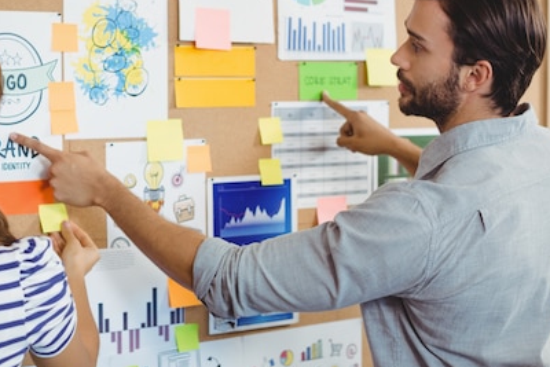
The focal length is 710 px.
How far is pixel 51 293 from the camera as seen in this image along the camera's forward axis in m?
0.97

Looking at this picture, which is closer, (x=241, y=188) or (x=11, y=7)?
(x=11, y=7)

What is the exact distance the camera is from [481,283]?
1.20 meters

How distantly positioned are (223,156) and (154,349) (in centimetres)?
47

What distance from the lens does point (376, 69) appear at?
5.99 feet

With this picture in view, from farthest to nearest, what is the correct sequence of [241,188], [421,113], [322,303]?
[241,188] → [421,113] → [322,303]

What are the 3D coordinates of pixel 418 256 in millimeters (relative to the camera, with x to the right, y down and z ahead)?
(231, 118, 1164)

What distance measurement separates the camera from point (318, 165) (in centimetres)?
178

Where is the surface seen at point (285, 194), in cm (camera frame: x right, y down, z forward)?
(2, 3, 174)

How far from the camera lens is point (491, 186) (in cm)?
121

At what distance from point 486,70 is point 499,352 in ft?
1.65

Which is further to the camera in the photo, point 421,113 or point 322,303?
point 421,113

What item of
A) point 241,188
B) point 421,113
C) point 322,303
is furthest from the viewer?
point 241,188

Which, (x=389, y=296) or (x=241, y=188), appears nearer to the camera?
(x=389, y=296)

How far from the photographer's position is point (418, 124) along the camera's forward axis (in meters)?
1.92

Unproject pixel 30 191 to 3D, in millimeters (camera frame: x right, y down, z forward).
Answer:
(-497, 17, 1420)

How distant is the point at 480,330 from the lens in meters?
1.22

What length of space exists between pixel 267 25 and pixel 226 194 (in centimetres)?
41

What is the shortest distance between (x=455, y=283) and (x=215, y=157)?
664 millimetres

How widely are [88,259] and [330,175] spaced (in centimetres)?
73

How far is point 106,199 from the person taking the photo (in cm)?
135

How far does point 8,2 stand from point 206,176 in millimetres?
565

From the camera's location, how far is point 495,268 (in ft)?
3.93
